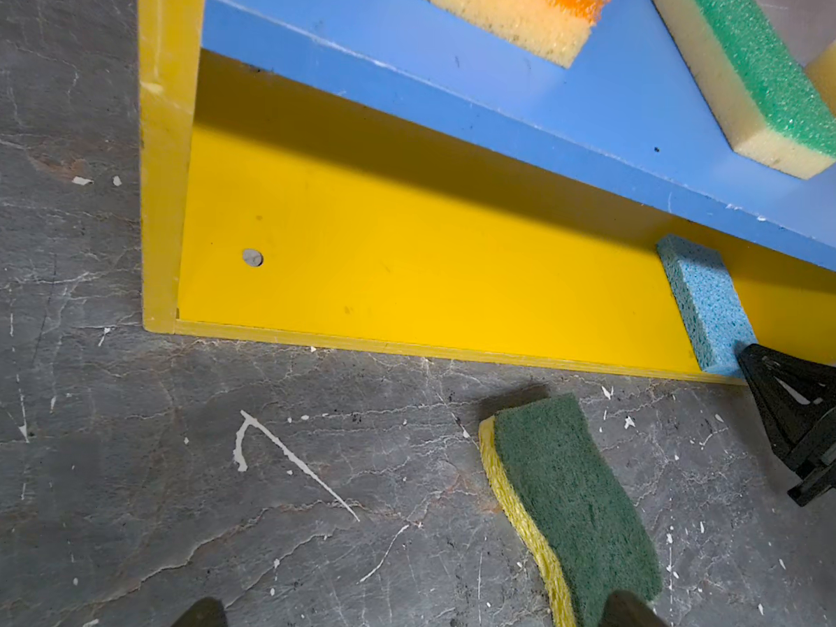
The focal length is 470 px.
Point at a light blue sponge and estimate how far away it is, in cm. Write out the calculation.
Pixel: (718, 325)
Edges: (686, 240), (736, 376)
Apparent size = sqrt((736 - 686)^2 + (376 - 240)^2) = 145 px
True size: about 12.2 cm
Depth = focal length * true size / apparent size = 470 * 12.2 / 145 = 39.5 cm
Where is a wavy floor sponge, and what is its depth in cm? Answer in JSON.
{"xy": [569, 509], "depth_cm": 24.4}
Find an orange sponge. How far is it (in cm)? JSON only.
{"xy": [537, 5], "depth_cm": 14.3}
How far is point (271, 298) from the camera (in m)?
0.23
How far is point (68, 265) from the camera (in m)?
0.20
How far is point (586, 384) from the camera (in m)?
0.32
